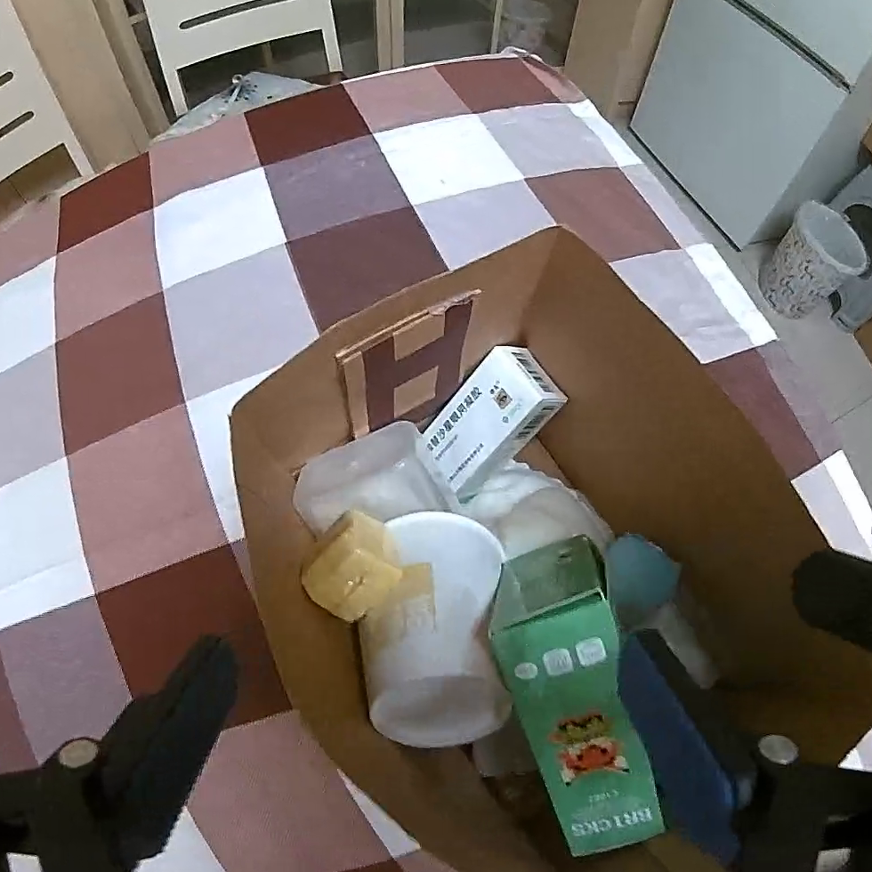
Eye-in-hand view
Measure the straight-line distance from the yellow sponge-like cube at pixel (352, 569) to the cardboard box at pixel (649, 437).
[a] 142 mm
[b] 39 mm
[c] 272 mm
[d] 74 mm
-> a
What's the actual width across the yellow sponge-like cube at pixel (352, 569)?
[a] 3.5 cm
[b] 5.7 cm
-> a
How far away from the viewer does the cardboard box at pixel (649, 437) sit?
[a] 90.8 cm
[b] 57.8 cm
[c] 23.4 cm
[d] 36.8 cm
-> c
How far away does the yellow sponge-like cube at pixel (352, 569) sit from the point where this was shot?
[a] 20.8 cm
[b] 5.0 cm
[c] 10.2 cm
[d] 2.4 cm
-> a
